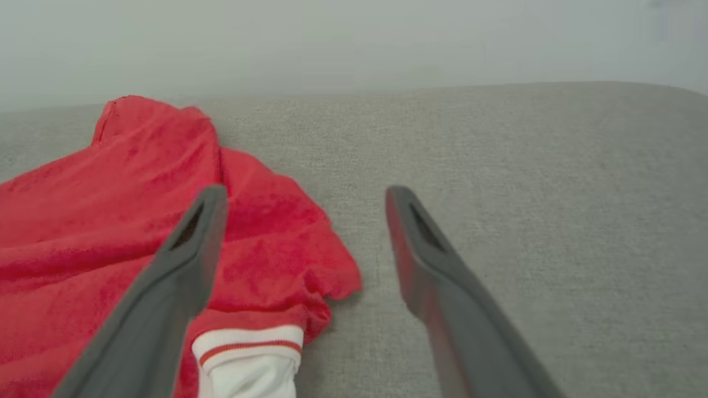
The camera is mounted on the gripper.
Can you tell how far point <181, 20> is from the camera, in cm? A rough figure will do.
52

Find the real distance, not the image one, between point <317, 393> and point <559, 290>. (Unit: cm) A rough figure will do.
14

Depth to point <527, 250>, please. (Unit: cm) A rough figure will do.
25

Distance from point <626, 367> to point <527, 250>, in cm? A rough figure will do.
7

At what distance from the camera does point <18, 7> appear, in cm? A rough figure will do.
51

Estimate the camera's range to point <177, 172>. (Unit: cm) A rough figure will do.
29

